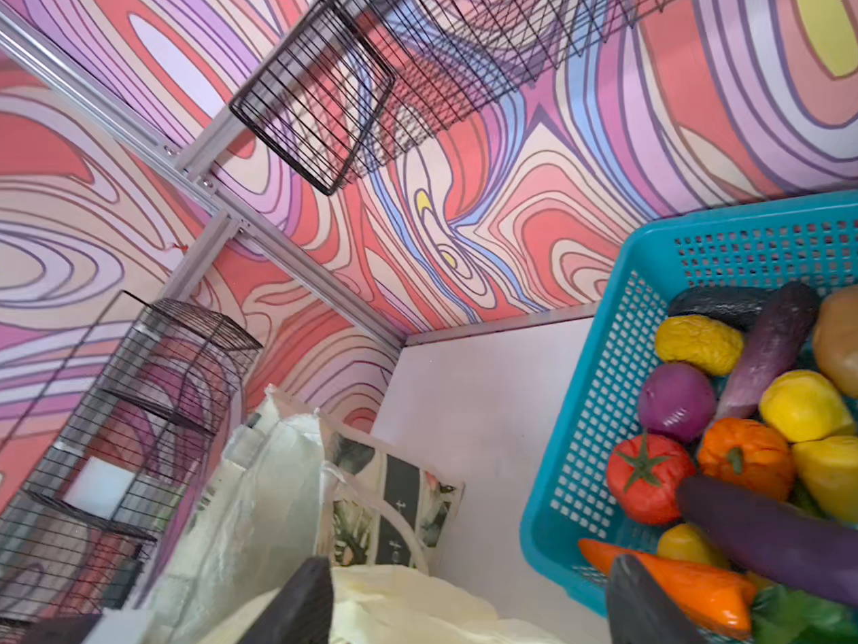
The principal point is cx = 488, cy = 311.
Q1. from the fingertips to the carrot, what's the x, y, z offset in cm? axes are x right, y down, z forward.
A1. 16.7, 12.3, 21.2

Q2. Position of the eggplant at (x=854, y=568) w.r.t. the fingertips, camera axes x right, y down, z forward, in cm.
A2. 20.7, 7.4, 14.8

